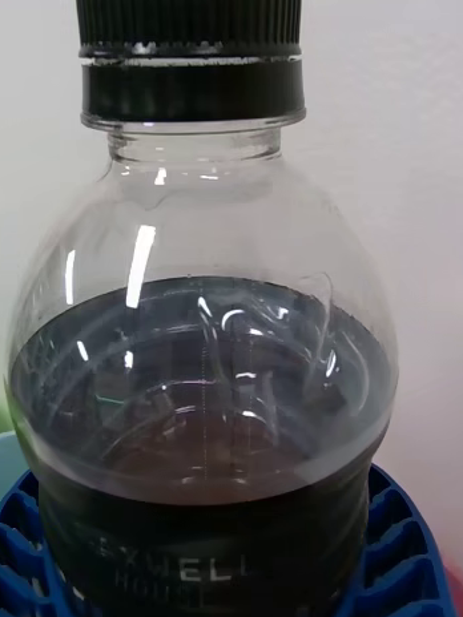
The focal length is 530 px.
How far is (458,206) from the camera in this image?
0.20m

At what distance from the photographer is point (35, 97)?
27.2 centimetres

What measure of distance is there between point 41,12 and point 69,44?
0.02 m

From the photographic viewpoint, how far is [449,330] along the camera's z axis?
8.65 inches

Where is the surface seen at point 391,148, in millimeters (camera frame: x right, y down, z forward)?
(61, -61, 201)

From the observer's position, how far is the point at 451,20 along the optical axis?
17.9 cm

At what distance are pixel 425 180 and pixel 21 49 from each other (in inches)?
8.41

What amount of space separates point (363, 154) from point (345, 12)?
5.2 centimetres

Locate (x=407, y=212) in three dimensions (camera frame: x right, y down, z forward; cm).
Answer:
(6.9, -3.8, 20.8)

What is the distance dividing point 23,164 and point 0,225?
5.1 cm

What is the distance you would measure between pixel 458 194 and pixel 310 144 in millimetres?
60

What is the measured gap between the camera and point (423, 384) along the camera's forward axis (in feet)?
0.77

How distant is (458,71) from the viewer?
0.604ft

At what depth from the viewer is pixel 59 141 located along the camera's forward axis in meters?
0.28

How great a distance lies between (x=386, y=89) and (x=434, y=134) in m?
0.02

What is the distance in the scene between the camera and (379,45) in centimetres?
19.0

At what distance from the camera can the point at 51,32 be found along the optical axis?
0.825 ft

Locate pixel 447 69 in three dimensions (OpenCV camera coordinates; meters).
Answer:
(0.076, -0.084, 0.185)
